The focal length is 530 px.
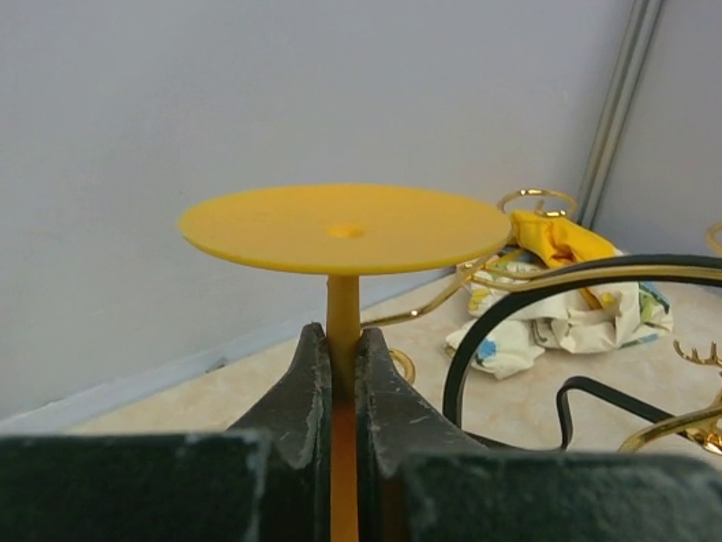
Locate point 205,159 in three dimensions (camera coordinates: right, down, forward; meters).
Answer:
(-0.141, -0.101, 0.478)

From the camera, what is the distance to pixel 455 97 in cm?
62.3

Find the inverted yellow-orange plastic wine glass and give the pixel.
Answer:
[347,227]

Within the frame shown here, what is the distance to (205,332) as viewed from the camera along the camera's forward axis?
22.32 inches

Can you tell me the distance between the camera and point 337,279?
124mm

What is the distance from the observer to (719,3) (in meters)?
0.67

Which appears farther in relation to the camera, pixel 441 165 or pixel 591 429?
pixel 441 165

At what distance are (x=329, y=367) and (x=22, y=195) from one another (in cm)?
39.5

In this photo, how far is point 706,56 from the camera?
2.291 ft

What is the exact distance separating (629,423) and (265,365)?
367 mm

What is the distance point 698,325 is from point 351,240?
68.7 centimetres

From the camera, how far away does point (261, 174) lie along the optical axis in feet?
1.70

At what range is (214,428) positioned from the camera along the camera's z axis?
19.25 inches

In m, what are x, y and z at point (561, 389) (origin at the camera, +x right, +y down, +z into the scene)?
(0.197, 0.117, 0.527)

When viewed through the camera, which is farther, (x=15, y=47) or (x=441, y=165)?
(x=441, y=165)

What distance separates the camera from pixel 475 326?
300mm

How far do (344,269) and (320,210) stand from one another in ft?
0.14

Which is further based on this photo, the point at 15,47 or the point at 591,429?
the point at 591,429
